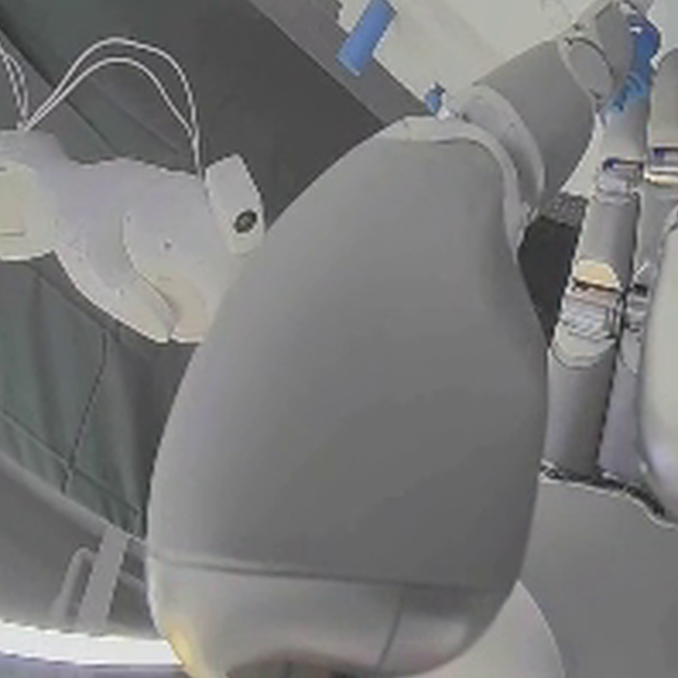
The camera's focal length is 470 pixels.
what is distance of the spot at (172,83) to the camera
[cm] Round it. 128
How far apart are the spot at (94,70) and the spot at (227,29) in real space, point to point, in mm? 416
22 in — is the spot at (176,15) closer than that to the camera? no
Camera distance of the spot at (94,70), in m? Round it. 1.23
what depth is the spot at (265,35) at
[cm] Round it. 120
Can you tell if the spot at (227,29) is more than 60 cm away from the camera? yes
